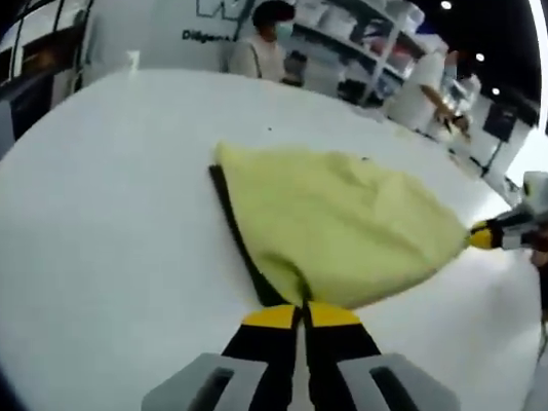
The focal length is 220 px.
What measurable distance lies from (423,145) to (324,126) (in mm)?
767

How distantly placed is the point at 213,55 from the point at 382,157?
2260mm

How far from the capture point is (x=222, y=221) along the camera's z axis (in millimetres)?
176

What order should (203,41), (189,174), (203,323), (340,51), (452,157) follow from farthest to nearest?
1. (340,51)
2. (203,41)
3. (452,157)
4. (189,174)
5. (203,323)

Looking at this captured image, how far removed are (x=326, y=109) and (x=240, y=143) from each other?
19.52 inches

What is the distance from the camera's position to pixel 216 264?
14.5cm

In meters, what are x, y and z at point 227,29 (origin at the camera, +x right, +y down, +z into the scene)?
(-0.563, -1.857, 1.728)

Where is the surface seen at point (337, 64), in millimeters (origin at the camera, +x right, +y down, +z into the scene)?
(727, -1750, 2205)

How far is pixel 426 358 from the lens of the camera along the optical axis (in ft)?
0.36

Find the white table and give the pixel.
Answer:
(100,227)

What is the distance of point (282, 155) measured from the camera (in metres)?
0.27

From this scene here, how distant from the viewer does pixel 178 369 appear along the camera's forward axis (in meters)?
0.08

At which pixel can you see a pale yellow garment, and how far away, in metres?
(341, 229), 0.168 metres

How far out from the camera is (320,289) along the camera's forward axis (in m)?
0.12

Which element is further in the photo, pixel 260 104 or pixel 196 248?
pixel 260 104

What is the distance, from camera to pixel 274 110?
1.529ft

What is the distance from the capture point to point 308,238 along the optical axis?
151 millimetres

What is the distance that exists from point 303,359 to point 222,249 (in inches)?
3.71

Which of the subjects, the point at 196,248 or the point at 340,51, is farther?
the point at 340,51
